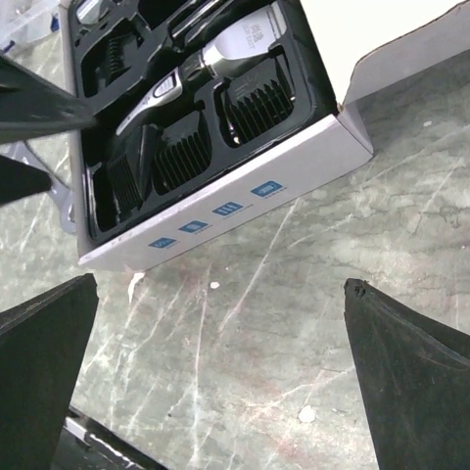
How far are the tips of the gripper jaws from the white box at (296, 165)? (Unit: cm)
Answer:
Approximately 11.3 centimetres.
